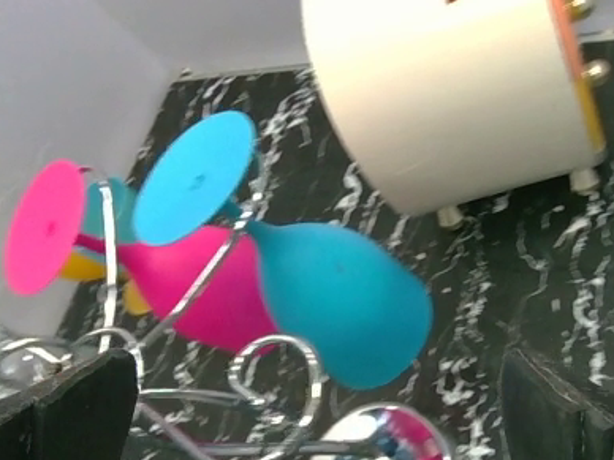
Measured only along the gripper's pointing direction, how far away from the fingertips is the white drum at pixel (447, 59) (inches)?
~11.6 in

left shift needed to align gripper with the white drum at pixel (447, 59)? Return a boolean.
false

